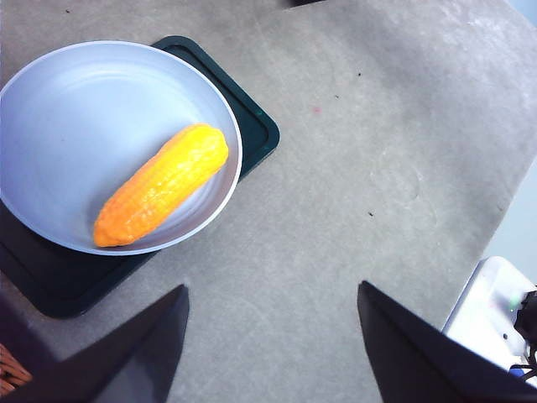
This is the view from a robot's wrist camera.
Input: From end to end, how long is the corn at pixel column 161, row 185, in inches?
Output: It measures roughly 5.3 in.
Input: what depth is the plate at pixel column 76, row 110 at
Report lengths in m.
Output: Approximately 0.334 m.
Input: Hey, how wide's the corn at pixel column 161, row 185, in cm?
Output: roughly 4.2 cm
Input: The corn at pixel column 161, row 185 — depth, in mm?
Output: The corn at pixel column 161, row 185 sits about 292 mm away.
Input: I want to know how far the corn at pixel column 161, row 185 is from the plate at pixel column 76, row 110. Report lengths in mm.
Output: approx 117 mm
